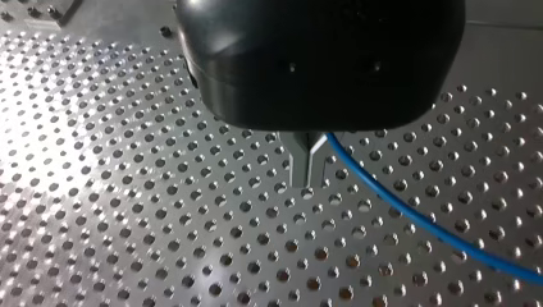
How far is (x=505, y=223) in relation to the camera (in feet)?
0.791

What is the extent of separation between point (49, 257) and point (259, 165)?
16.7 centimetres

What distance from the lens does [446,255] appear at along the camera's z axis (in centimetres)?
23.8

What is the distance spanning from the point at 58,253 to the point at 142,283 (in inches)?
2.83

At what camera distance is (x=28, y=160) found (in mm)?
332

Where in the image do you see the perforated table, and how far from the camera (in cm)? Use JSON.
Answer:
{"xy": [127, 192], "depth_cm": 29.9}

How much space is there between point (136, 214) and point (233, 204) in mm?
74

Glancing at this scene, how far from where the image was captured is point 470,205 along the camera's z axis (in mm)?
249

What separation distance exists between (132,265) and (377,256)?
165 millimetres

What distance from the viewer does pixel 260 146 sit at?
0.979ft

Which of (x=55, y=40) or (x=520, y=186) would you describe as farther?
(x=55, y=40)

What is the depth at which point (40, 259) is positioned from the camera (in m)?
0.284

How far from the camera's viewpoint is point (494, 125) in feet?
0.895

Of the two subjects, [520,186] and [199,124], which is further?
[199,124]

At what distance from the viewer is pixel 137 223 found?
0.285 meters

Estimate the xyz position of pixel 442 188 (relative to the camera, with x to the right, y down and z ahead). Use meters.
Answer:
(0.110, 0.015, 0.258)

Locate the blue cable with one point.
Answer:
(416, 216)

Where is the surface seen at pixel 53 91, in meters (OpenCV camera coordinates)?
(-0.210, -0.070, 0.368)
